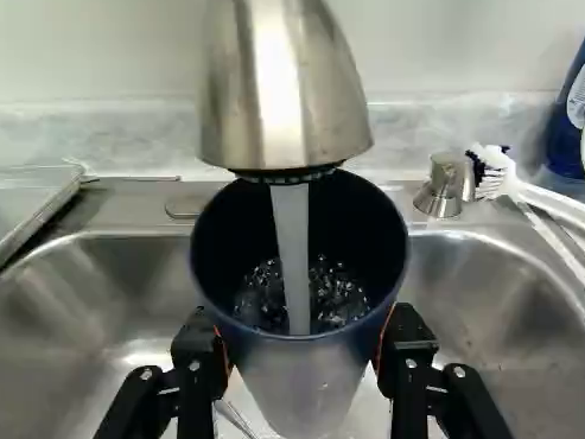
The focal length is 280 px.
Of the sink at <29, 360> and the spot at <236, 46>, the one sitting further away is the sink at <29, 360>.
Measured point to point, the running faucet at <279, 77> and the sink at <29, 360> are thirty-eight centimetres apart.
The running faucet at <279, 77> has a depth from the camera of eight centimetres.
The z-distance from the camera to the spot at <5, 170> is forty centimetres.
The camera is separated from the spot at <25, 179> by thirty-nine centimetres.
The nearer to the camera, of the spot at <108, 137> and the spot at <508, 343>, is the spot at <508, 343>.
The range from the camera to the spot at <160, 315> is thirty-eight centimetres.
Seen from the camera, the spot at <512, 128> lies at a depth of thirty-six centimetres.
